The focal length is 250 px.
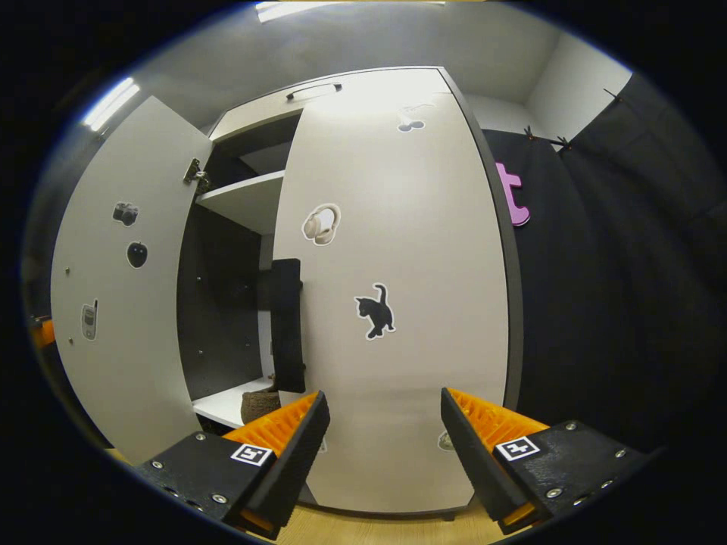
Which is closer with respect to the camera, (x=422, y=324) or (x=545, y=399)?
(x=422, y=324)

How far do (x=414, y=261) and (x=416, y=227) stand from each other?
1.59 inches

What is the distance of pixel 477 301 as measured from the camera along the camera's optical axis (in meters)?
0.21

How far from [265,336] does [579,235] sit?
1.03m

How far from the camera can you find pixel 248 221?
1.783ft

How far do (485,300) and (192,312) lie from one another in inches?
19.54

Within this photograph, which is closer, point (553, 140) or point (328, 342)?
point (328, 342)

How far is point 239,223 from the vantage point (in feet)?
1.80

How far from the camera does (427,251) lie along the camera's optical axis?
23.0 centimetres

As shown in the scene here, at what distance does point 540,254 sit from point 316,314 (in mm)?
672

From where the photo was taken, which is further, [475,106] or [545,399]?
[475,106]

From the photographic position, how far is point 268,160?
0.53 meters

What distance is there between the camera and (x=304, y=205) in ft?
0.87

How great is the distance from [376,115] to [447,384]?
393 millimetres

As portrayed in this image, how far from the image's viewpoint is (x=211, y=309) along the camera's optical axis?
0.45m

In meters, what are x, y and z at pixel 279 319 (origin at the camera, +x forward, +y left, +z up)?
(0.213, 0.080, -0.050)

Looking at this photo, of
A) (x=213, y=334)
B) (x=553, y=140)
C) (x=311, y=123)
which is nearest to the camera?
(x=311, y=123)

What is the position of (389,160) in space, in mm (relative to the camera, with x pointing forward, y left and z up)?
(257, -29, 150)

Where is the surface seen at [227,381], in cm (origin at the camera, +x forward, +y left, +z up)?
(45.6, 33.1, -28.9)

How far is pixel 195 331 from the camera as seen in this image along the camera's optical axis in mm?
390

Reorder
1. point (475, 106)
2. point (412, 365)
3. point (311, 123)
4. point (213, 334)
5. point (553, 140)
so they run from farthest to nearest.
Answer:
point (475, 106), point (553, 140), point (213, 334), point (311, 123), point (412, 365)

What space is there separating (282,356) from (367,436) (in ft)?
0.45

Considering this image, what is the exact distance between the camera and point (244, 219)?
0.53 m
